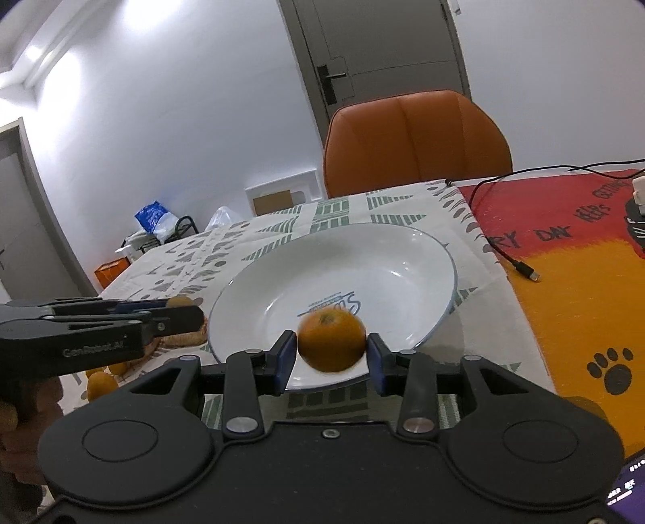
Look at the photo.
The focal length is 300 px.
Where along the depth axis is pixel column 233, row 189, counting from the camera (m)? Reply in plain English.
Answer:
Approximately 1.79 m.
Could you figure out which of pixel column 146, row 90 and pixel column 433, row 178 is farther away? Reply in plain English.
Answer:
Pixel column 146, row 90.
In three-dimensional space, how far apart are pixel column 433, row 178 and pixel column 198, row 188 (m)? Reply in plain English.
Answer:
I get 1.60 m.
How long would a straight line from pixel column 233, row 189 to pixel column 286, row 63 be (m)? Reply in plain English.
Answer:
Roughly 0.84 m in a straight line.
